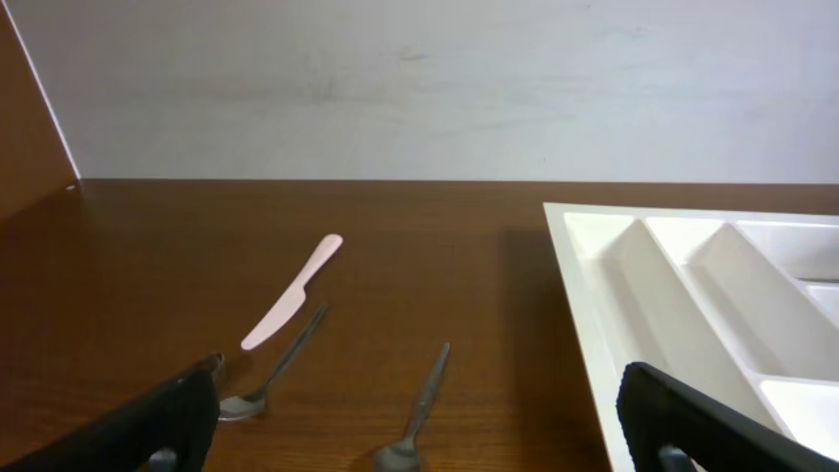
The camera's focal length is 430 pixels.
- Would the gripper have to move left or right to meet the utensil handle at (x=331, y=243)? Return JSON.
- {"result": "left"}
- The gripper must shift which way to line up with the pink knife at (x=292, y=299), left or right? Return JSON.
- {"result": "left"}
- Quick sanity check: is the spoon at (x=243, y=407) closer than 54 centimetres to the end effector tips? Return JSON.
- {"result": true}
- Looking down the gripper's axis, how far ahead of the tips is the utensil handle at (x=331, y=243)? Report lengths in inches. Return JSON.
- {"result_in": 13.3}
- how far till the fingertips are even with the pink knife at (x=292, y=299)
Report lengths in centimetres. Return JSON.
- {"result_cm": 24.6}
